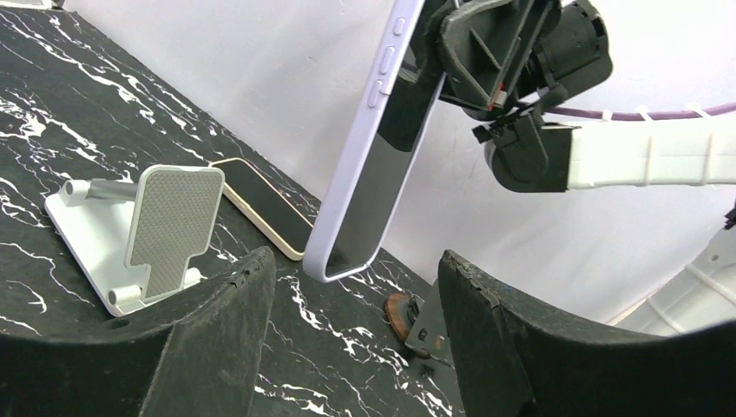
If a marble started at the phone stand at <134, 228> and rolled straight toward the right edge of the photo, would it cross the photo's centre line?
yes

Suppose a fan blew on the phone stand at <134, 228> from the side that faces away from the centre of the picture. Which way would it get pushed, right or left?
right

